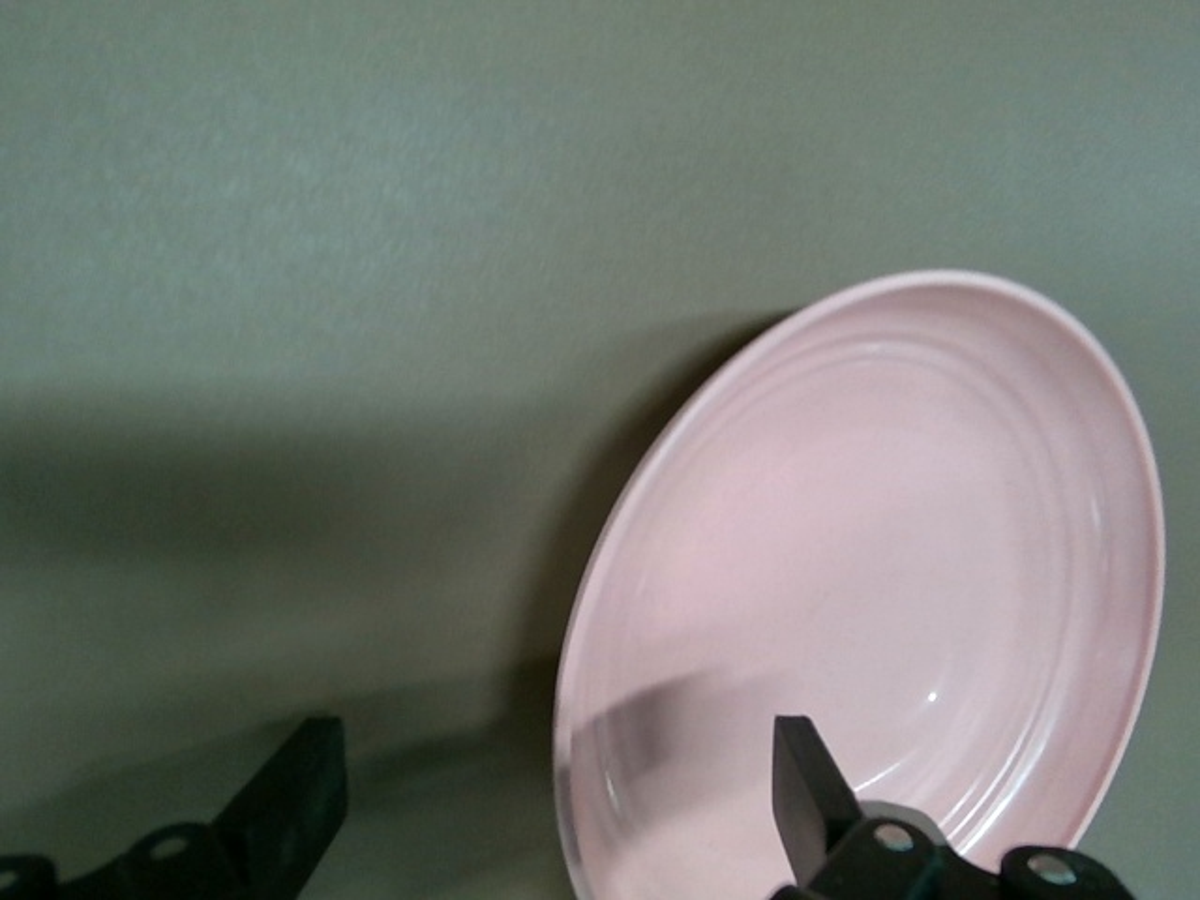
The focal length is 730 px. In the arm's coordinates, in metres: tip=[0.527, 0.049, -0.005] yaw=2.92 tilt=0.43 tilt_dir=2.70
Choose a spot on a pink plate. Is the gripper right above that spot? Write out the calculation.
Pink plate: pixel (889, 535)
Spot straight below the gripper: (560, 732)
Gap right in the picture: about 0.099 m
Gap up in the picture: about 0.033 m
Picture right, in the arm's axes = (cos(yaw), sin(yaw)) = (cos(2.92), sin(2.92)) = (-0.976, 0.220)
Picture up, in the arm's axes = (-sin(yaw), cos(yaw)) = (-0.220, -0.976)
Move = gap right * picture right + gap up * picture up = 0.099 * (-0.976, 0.220) + 0.033 * (-0.220, -0.976) = (-0.104, -0.010) m
Target = tip + move = (0.527, 0.049) + (-0.104, -0.010) = (0.423, 0.039) m
Distance to move = sqrt((-0.104)^2 + (-0.010)^2) = 0.104 m
Lined up (within 0.02 m)? 0.104 >= 0.02, so no
